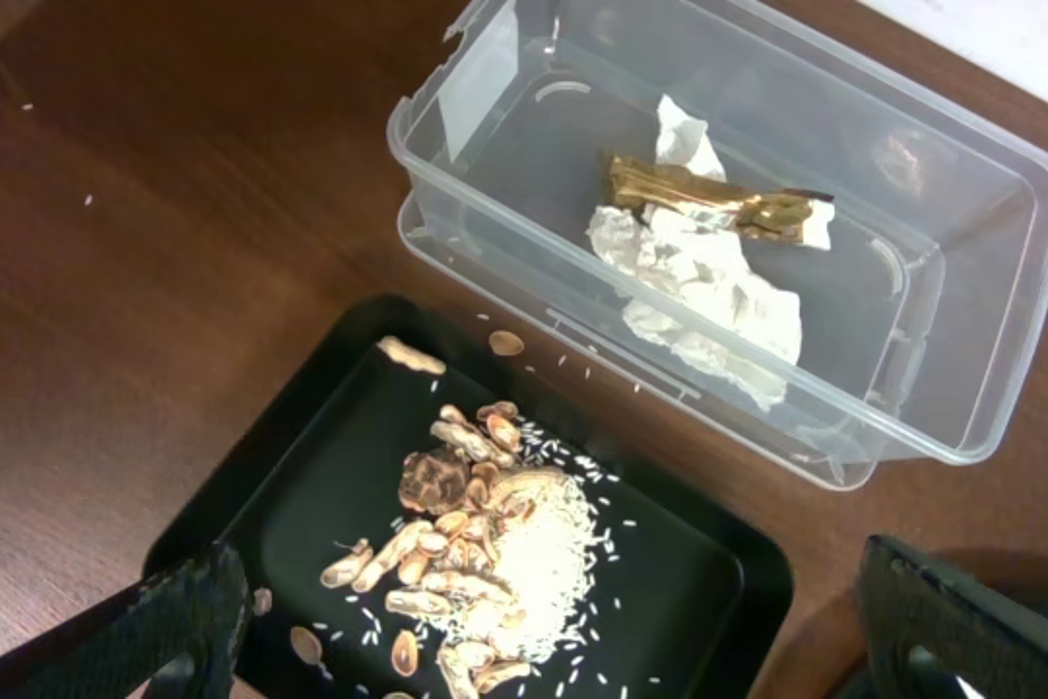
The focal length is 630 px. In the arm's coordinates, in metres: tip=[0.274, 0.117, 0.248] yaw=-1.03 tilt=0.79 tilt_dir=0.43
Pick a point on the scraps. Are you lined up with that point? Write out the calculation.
Scraps: pixel (497, 554)
Spot straight below the gripper: (503, 568)
Gap right in the picture ≈ -0.003 m
Gap up in the picture ≈ 0.007 m
Picture right, in the arm's axes = (cos(yaw), sin(yaw)) = (cos(-1.03), sin(-1.03)) = (0.515, -0.857)
Picture up, in the arm's axes = (-sin(yaw), cos(yaw)) = (0.857, 0.515)
Move = gap right × picture right + gap up × picture up = -0.003 × (0.515, -0.857) + 0.007 × (0.857, 0.515) = (0.004, 0.006) m
Goal = tip + move = (0.274, 0.117) + (0.004, 0.006) = (0.278, 0.123) m
Length of the move = √(0.004² + 0.006²) = 0.007 m
Lined up (within 0.02 m)? 0.007 < 0.02, so yes
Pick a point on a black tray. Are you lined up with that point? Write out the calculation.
Black tray: pixel (284, 447)
Spot straight below the gripper: (503, 568)
Gap right in the picture ≈ -0.118 m
Gap up in the picture ≈ 0.059 m
Picture right, in the arm's axes = (cos(yaw), sin(yaw)) = (cos(-1.03), sin(-1.03)) = (0.515, -0.857)
Picture up, in the arm's axes = (-sin(yaw), cos(yaw)) = (0.857, 0.515)
Move = gap right × picture right + gap up × picture up = -0.118 × (0.515, -0.857) + 0.059 × (0.857, 0.515) = (-0.010, 0.132) m
Goal = tip + move = (0.274, 0.117) + (-0.010, 0.132) = (0.264, 0.249) m
Length of the move = √((-0.010)² + 0.132²) = 0.132 m
Lined up (within 0.02 m)? 0.132 ≥ 0.02, so no
